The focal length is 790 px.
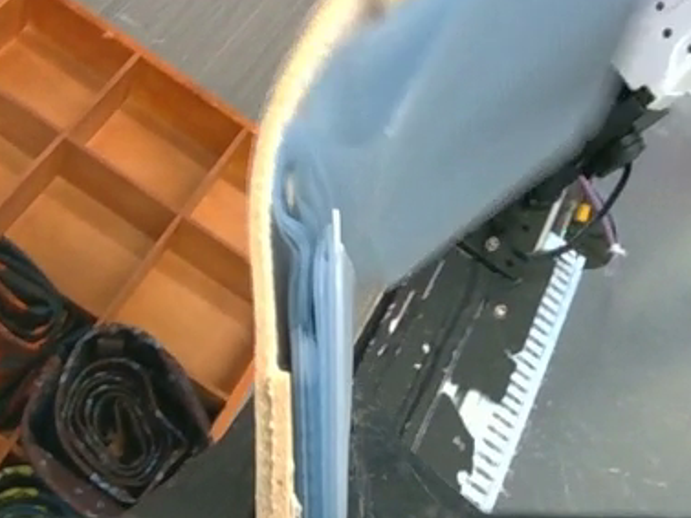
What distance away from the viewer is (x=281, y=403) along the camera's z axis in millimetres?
74

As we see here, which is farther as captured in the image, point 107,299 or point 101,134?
point 101,134

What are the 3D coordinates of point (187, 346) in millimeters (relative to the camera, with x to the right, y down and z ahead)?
(-97, 54, 484)

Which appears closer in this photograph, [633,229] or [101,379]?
[101,379]

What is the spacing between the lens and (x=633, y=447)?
596 millimetres

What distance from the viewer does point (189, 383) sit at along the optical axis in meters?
0.410

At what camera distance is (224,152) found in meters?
0.544

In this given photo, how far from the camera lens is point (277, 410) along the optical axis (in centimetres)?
7.4

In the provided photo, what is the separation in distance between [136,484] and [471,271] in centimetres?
31.0

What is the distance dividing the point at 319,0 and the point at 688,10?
29.5cm

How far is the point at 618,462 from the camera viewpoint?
1.916 ft

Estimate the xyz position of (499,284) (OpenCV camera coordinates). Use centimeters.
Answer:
(11.8, 2.0, 61.3)

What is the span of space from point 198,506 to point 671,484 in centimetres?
59.1

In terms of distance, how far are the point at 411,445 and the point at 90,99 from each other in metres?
0.315

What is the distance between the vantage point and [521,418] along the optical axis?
566 millimetres

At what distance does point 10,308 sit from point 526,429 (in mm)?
358

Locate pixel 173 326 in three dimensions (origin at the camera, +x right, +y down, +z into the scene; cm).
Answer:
(-10.7, 4.2, 48.6)

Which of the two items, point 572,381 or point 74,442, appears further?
point 572,381

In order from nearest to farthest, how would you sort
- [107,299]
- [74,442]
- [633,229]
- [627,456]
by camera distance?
[74,442]
[107,299]
[627,456]
[633,229]

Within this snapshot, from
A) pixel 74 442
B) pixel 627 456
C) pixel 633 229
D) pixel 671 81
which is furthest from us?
pixel 633 229

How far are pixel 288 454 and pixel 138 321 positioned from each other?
1.389 feet

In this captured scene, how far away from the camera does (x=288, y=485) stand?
72 mm

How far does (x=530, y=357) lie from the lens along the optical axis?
1.947 feet
